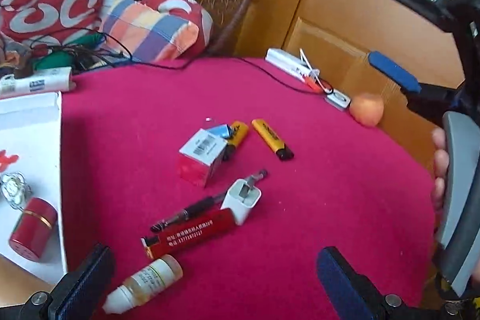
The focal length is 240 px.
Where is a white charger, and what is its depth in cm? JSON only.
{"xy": [242, 200], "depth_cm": 20.7}
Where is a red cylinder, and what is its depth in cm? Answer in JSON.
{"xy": [33, 228], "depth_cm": 13.5}
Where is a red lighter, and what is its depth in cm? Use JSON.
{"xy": [189, 234], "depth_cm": 18.6}
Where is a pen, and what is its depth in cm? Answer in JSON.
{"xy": [207, 204], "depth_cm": 21.8}
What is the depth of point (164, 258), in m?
0.163
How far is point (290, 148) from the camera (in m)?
0.336
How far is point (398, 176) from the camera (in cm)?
38.4
